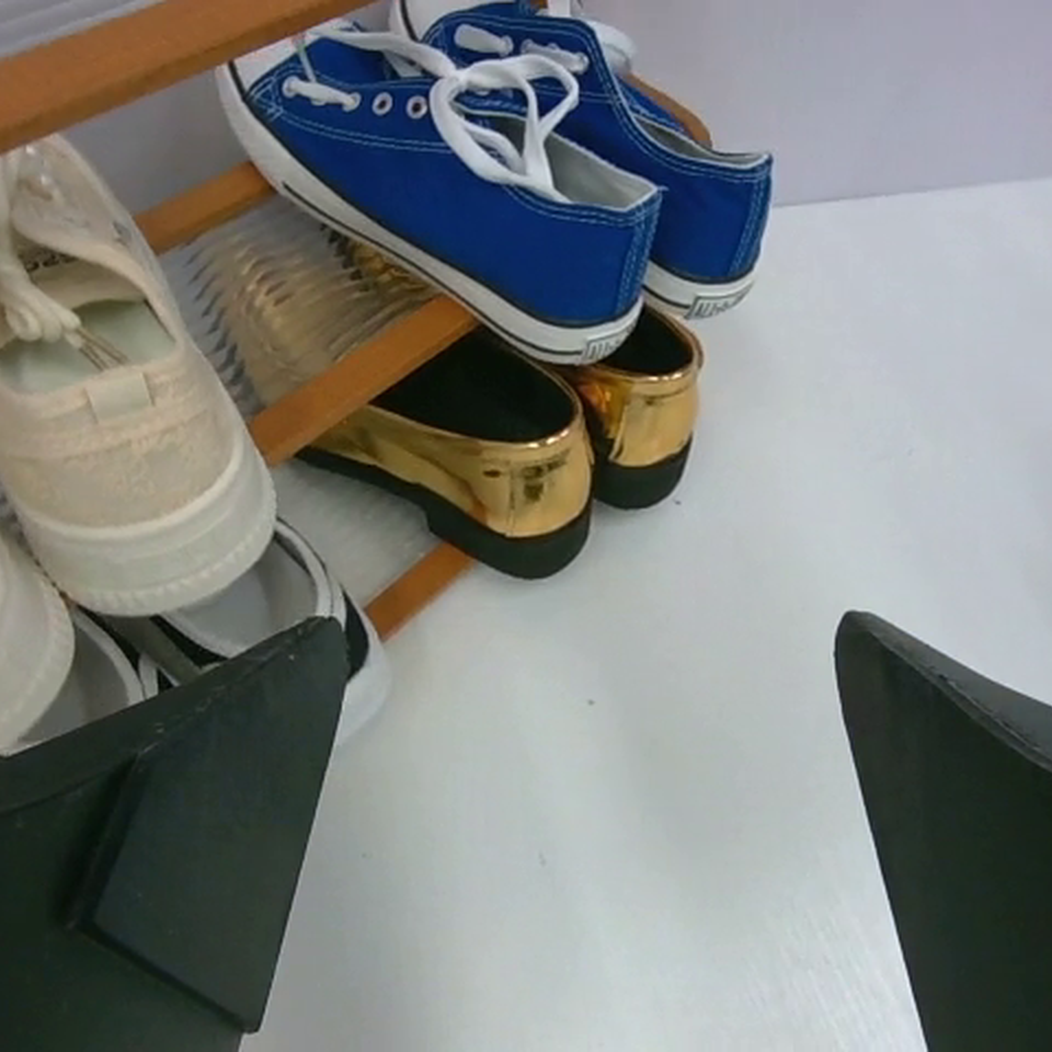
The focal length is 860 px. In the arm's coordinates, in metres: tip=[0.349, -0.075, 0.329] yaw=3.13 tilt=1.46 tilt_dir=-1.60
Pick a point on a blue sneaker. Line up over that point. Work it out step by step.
Blue sneaker: pixel (529, 229)
Spot straight below the gripper: (498, 928)
Error right in the image ~ -0.013 m, ignoring height (the point only appears right of the landing spot because of the viewpoint)
Error up in the image ~ 0.222 m
Image right, in the arm's axes = (cos(yaw), sin(yaw)) = (cos(3.13), sin(3.13)) = (-1.000, 0.012)
Image up, in the arm's axes = (-sin(yaw), cos(yaw)) = (-0.012, -1.000)
Move = error right * image right + error up * image up = -0.013 * (-1.000, 0.012) + 0.222 * (-0.012, -1.000) = (0.010, -0.222) m
Goal = tip + move = (0.349, -0.075) + (0.010, -0.222) = (0.359, -0.297) m
Length of the move = sqrt(0.010**2 + (-0.222)**2) = 0.222 m
Lined up to begin with (within 0.02 m)? 0.222 >= 0.02, so no
